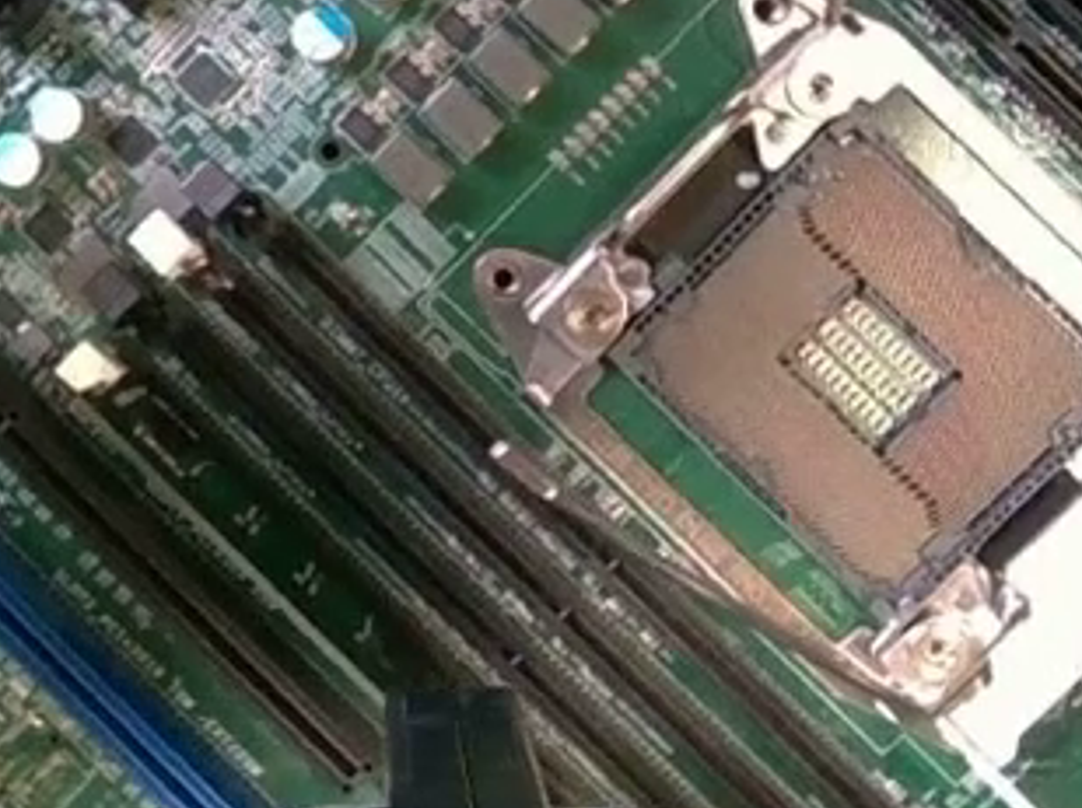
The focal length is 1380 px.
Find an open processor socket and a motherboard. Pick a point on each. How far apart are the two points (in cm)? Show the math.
Open processor socket: at (870, 348), depth ~ 20.5 cm
Motherboard: at (379, 50), depth ~ 21.1 cm
Gap in the image plane ~ 8.6 cm
Depth gap = 21.1 - 20.5 = 0.6 cm
Straight-line distance = sqrt(gap in the image plane**2 + depth gap**2) = sqrt(8.6**2 + 0.6**2) = 8.6 cm
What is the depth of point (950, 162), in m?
0.203
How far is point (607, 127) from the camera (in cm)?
20.7
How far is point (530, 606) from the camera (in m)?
0.206
